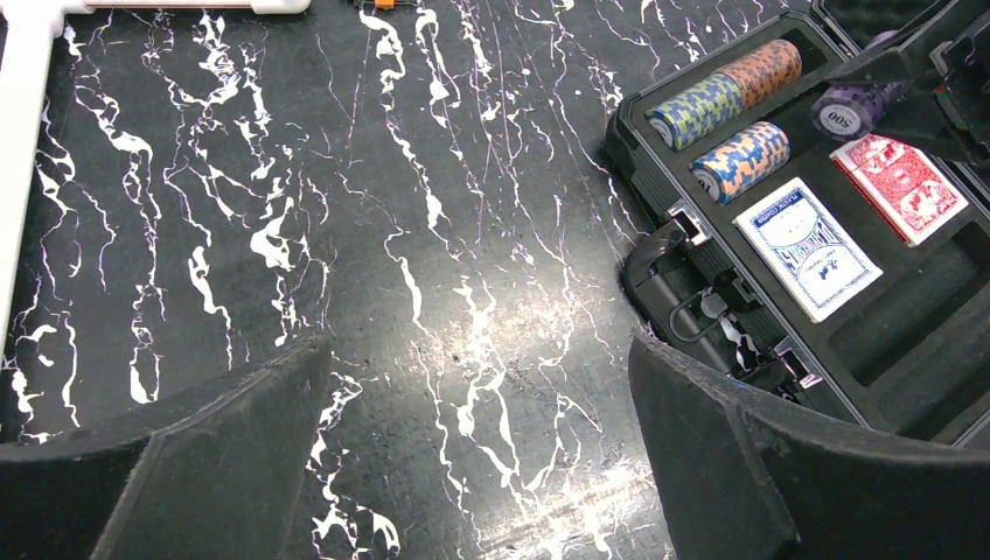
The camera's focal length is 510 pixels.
Q1. Robot, how far are your fingertips from the black case seen at column 885, row 366?
(A) 23.2 centimetres
(B) 35.8 centimetres
A1. B

Q2. In which direction and by how much should the end effector translate sideways to align with the red card deck seen at column 901, row 183?
(A) 31.9 centimetres to the right
(B) 31.9 centimetres to the left
A2. A

Q3. How far does the hand have to reach forward to get level with the red card deck seen at column 901, row 183?
(A) 22.0 centimetres
(B) 36.6 centimetres
(C) 60.8 centimetres
A3. A

